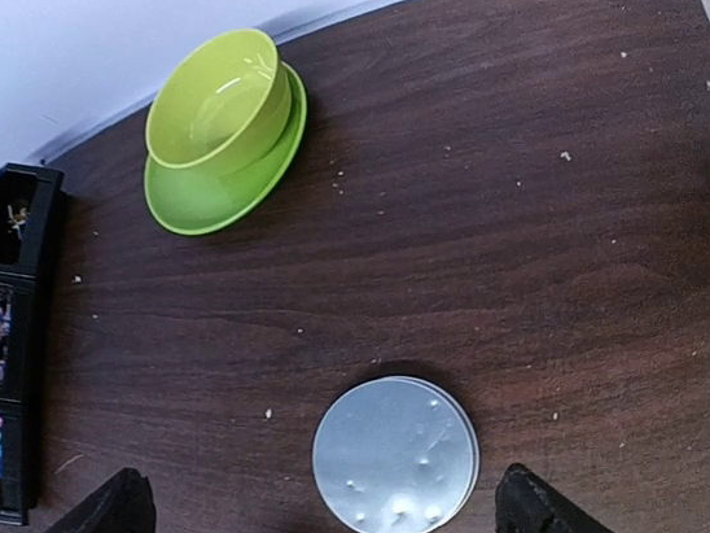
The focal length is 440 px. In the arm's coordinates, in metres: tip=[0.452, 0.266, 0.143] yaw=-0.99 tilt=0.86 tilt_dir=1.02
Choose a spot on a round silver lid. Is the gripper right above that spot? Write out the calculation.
Round silver lid: pixel (395, 442)
Spot straight below the gripper: (431, 450)
Offset right in the image: about -0.018 m
Offset up in the image: about 0.004 m
Image right, in the arm's axes = (cos(yaw), sin(yaw)) = (cos(-0.99), sin(-0.99)) = (0.549, -0.836)
Image up, in the arm's axes = (-sin(yaw), cos(yaw)) = (0.836, 0.549)
Move = offset right * image right + offset up * image up = -0.018 * (0.549, -0.836) + 0.004 * (0.836, 0.549) = (-0.007, 0.017) m
New position = tip + move = (0.452, 0.266) + (-0.007, 0.017) = (0.445, 0.283) m
Length of the move = sqrt((-0.007)^2 + 0.017^2) = 0.018 m
Lined up (within 0.02 m)? 0.018 < 0.02, so yes
